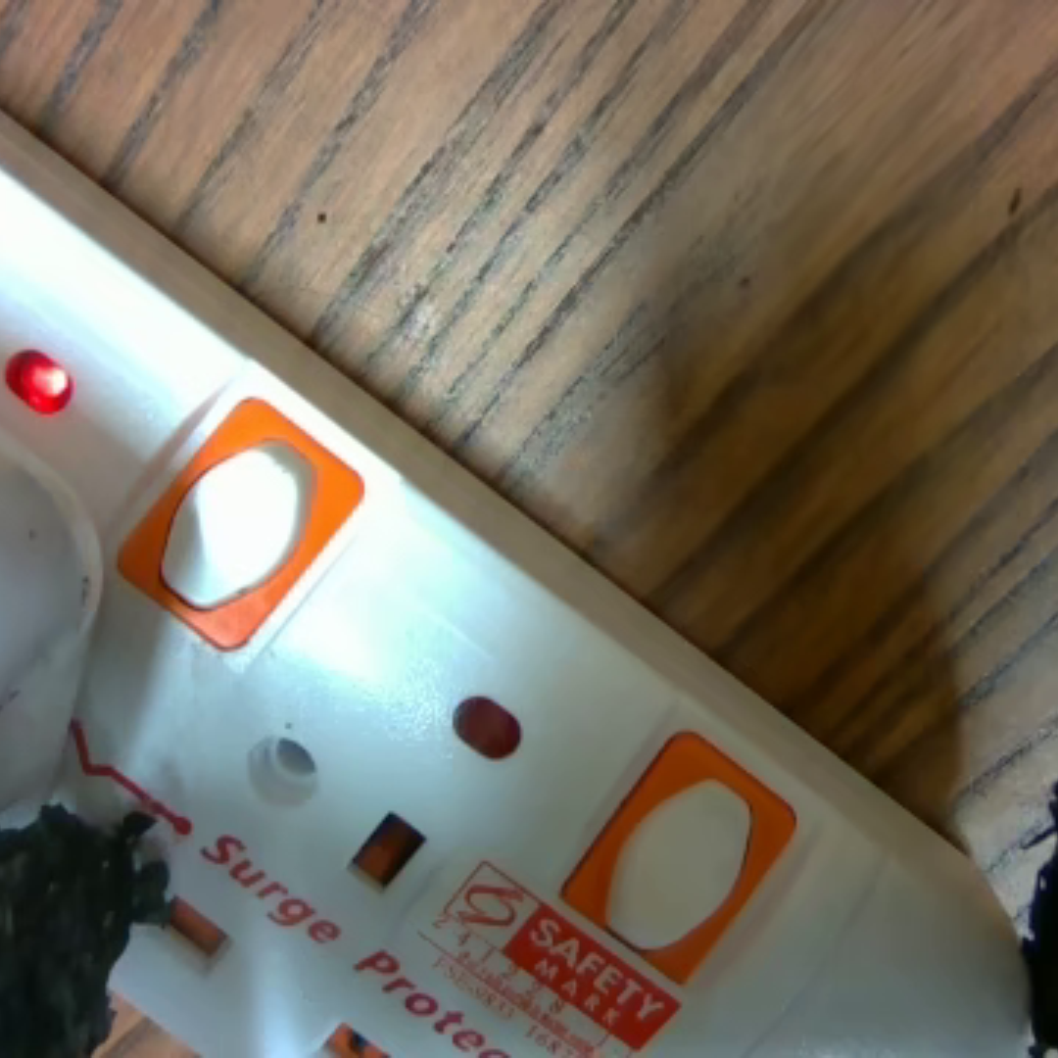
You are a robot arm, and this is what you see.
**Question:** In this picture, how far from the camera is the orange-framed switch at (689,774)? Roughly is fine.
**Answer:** About 4 inches

